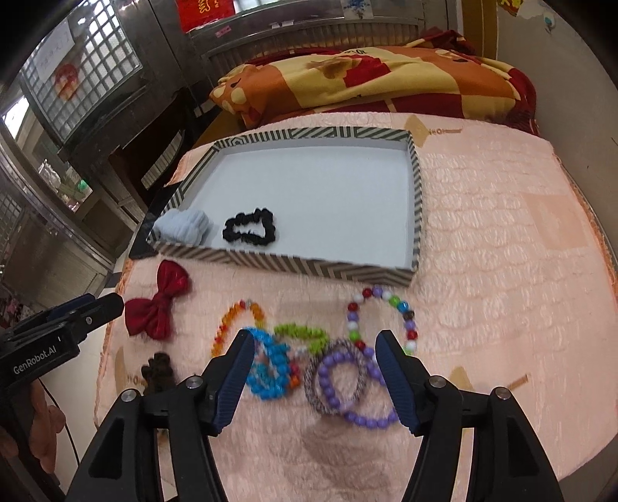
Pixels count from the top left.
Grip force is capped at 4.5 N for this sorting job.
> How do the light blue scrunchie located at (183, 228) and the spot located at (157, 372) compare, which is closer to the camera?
the spot located at (157, 372)
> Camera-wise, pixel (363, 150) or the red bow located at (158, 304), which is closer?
the red bow located at (158, 304)
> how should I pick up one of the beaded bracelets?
gently, without yanking the string
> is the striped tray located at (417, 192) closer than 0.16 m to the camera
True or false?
false
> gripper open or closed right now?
open
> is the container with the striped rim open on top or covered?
open on top
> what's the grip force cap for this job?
The grip force cap is 4.5 N.
